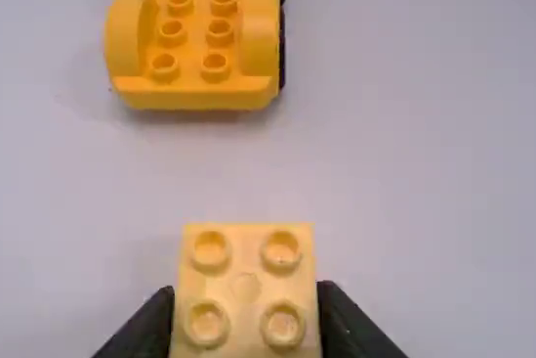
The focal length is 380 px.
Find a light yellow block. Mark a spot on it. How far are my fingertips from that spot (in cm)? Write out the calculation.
Where the fingertips would meet: at (247, 304), depth: about 9.5 cm
Light yellow block: at (247, 329), depth: about 8.1 cm
Ahead = object depth - fingertip depth = 8.1 - 9.5 = -1.4 cm
Right of the fingertips: about 0.0 cm
Down from the fingertips: about 0.0 cm
Straight-line distance = sqrt(ahead^2 + right^2 + down^2) = sqrt((-1.4)^2 + 0.0^2 + 0.0^2) = 1.4 cm
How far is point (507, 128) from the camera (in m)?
0.129
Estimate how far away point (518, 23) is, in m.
0.156
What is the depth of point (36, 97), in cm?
14.7
